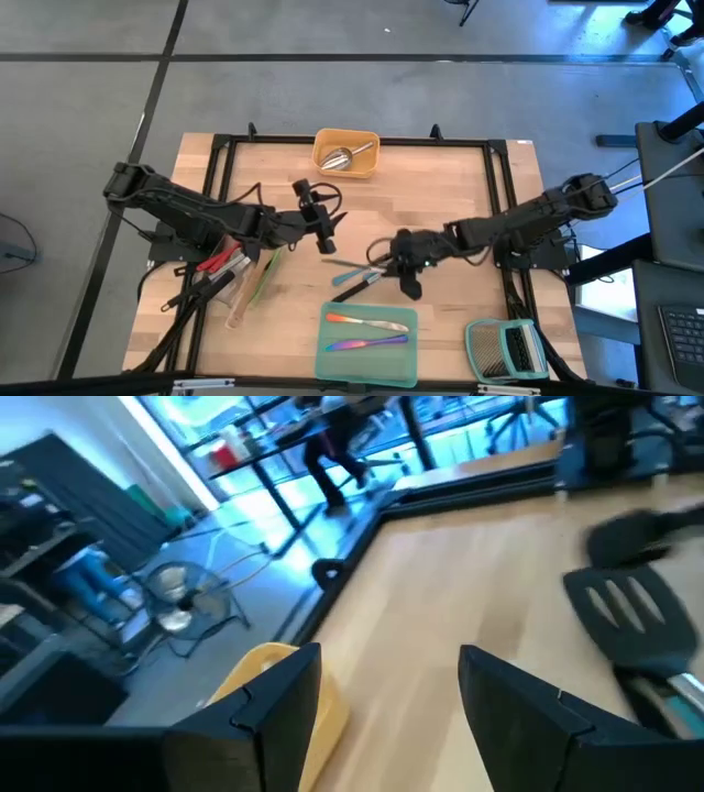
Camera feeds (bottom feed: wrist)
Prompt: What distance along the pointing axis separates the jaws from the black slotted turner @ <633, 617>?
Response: 19.3 cm.

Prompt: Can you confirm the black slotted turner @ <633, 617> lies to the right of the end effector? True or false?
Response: True.

